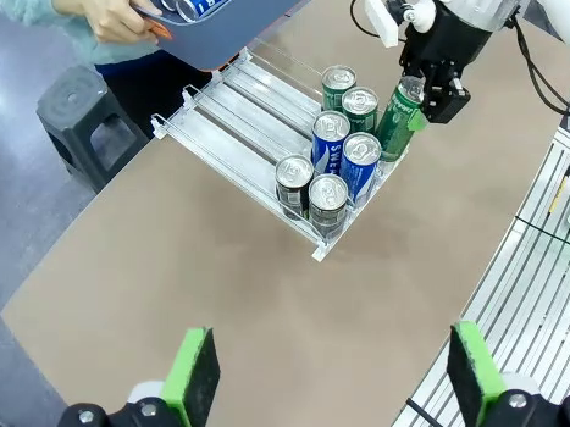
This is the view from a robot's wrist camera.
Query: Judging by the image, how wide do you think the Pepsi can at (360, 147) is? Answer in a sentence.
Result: The Pepsi can at (360, 147) has a width of 4.7 centimeters.
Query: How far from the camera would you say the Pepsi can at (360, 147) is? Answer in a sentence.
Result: Measured from the camera, the Pepsi can at (360, 147) is 58.6 centimeters away.
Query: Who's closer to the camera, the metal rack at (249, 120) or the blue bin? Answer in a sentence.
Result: Of the metal rack at (249, 120) and the blue bin, the shallower in depth is the blue bin.
